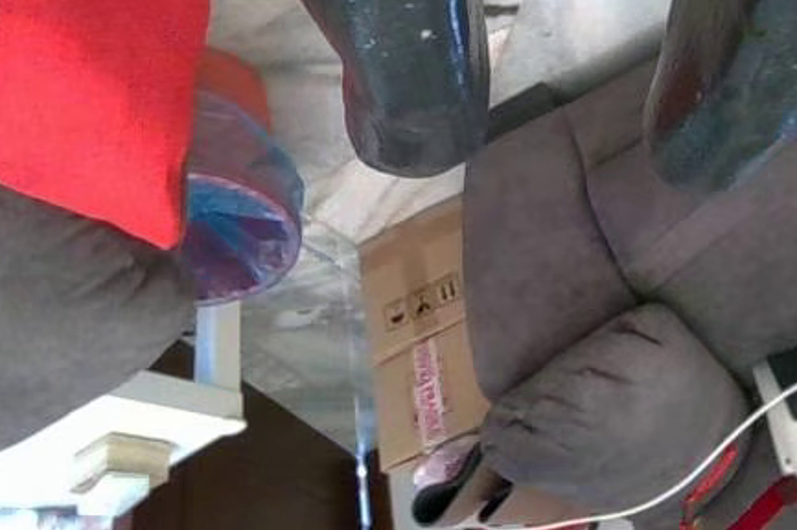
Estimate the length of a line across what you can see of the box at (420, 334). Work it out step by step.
Real span ~ 39.8 cm
Edges: (405, 221), (436, 445)
Apparent span = sqrt((436 - 405)**2 + (445 - 221)**2) = 226 px
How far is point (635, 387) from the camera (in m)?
0.810
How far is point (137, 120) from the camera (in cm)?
41.4
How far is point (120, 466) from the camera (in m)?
0.993
